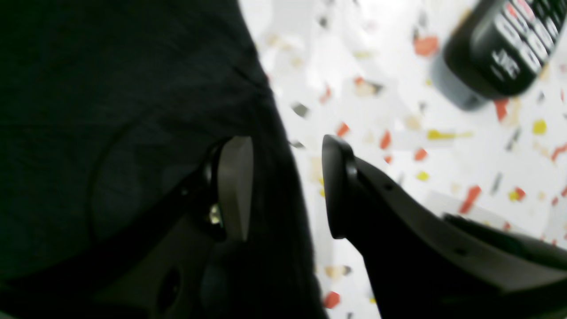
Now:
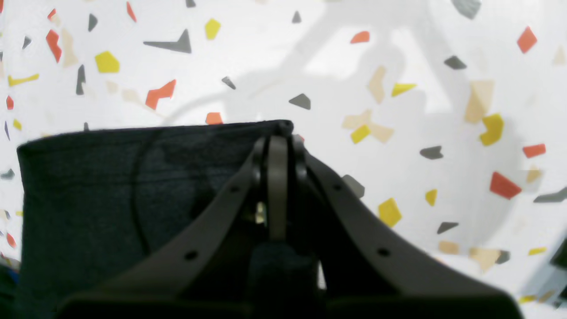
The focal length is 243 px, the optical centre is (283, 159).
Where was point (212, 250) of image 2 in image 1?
on the gripper
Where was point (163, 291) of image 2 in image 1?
on the gripper
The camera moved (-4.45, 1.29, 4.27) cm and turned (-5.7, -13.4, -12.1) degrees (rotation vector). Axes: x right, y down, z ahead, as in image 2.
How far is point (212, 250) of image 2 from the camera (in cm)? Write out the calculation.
In image 1: it moves with the camera, so can't triangulate
Estimated depth: about 5.9 cm
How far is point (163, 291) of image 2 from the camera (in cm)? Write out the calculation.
In image 1: it moves with the camera, so can't triangulate
Estimated depth: about 4.7 cm
